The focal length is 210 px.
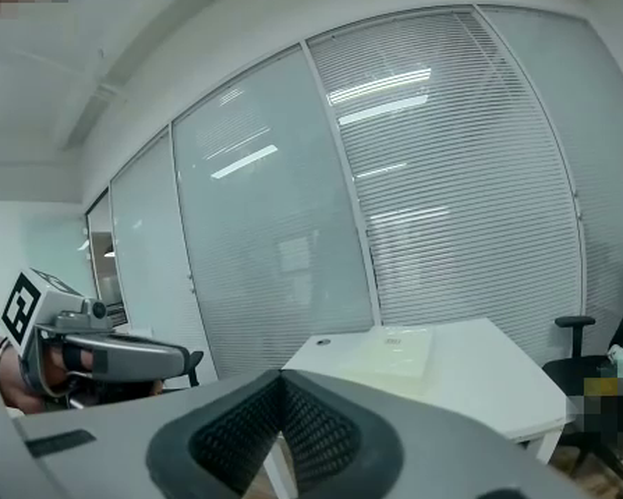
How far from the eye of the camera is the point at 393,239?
0.888 meters

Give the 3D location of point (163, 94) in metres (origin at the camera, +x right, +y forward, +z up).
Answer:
(-1.163, 1.266, 1.311)

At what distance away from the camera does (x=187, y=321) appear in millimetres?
1205

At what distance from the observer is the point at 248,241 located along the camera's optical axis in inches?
42.29

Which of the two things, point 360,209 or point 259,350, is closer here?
point 360,209

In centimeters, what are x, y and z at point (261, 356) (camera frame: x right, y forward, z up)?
(-27.4, 106.9, -60.1)

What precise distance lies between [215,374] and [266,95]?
1742mm

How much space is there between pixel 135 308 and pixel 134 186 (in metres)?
1.055

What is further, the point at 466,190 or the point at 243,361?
the point at 243,361

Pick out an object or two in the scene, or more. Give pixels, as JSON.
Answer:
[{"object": "table", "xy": [474, 382]}]

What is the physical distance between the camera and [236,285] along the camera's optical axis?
109.9 cm

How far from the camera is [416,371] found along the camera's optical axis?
19.83 inches

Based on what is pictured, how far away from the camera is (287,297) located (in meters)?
1.021

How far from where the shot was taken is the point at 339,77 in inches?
36.25

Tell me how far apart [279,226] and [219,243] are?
0.385 metres

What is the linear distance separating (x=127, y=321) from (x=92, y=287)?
36.56 inches

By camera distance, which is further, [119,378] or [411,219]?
[411,219]

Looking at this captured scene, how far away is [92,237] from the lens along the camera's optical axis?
173.3cm
